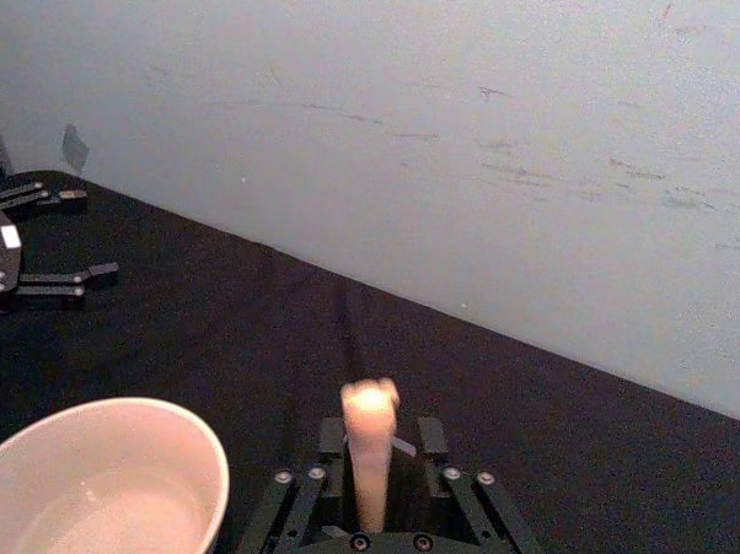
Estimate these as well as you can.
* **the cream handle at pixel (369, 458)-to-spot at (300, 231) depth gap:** 0.425 m
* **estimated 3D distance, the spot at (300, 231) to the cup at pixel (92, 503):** 0.353 m
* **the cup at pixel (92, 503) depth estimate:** 0.281 m
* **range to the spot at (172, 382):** 0.392 m
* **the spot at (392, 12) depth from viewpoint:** 0.408 m
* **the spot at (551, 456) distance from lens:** 0.359 m
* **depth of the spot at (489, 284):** 0.477 m
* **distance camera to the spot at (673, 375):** 0.429 m
